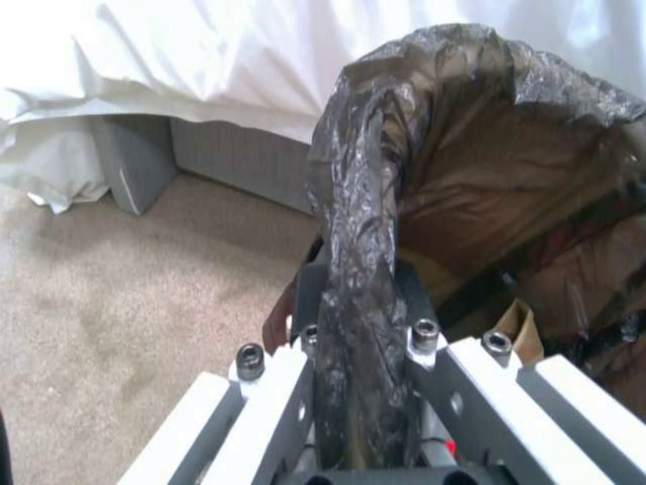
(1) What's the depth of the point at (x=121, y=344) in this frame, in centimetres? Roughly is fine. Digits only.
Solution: 45
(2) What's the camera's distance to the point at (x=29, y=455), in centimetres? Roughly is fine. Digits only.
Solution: 37
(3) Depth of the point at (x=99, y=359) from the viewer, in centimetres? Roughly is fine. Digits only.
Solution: 44
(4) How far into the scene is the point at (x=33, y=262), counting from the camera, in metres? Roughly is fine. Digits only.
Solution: 0.51
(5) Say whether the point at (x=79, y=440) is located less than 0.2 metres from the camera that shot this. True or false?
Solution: false
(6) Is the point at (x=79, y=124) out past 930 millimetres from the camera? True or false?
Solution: false
